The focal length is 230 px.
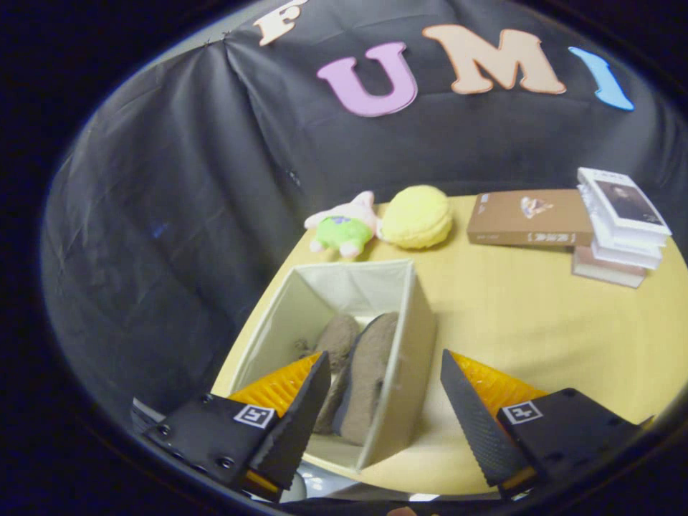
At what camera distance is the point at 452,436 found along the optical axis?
0.203 m

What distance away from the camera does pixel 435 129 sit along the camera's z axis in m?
0.587

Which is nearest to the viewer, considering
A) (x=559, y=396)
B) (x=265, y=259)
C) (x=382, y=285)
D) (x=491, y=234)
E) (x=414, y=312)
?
(x=559, y=396)

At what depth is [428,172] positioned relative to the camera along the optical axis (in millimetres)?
713

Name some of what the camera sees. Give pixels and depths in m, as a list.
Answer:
- wooden table (542, 322): 0.257 m
- yellow round plush (417, 217): 0.457 m
- open beige fabric storage box (415, 337): 0.241 m
- pink-and-green plush toy (344, 228): 0.542 m
- brown book (529, 218): 0.360 m

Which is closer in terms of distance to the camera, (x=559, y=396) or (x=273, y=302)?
(x=559, y=396)

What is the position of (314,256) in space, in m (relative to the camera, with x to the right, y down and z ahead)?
(-0.084, -0.004, 0.656)

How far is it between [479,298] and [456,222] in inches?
10.21

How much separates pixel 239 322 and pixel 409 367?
87.6 centimetres

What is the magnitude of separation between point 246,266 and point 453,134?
35.77 inches

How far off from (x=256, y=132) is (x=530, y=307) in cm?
100.8

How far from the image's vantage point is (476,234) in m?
0.429

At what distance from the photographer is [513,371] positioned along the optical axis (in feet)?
0.761

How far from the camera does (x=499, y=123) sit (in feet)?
1.549

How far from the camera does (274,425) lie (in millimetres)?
65

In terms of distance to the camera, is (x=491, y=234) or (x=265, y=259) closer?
(x=491, y=234)

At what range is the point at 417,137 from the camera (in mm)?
633

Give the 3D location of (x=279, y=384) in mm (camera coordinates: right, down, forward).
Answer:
(-37, 73, 102)
